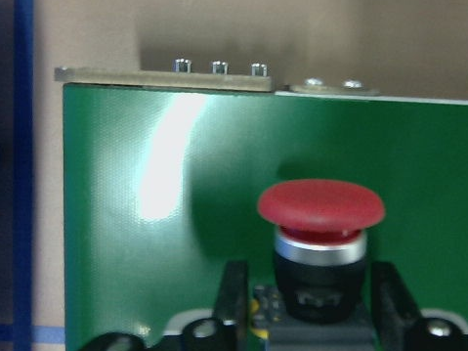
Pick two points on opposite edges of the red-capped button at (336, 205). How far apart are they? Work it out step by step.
Actual size ≈ 4.0 cm
Edges: (258, 205), (382, 205)
Apparent size = 382 - 258 = 124 px
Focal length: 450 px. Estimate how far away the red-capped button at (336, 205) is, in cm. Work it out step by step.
Distance from the camera = focal length × actual size / apparent size = 450 × 4.0 / 124 = 14.5 cm
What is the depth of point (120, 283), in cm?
17.1
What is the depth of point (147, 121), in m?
0.164
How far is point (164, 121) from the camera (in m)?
0.164
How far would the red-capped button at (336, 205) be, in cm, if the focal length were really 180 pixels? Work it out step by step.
Distance from the camera = focal length × actual size / apparent size = 180 × 4.0 / 124 = 5.8 cm
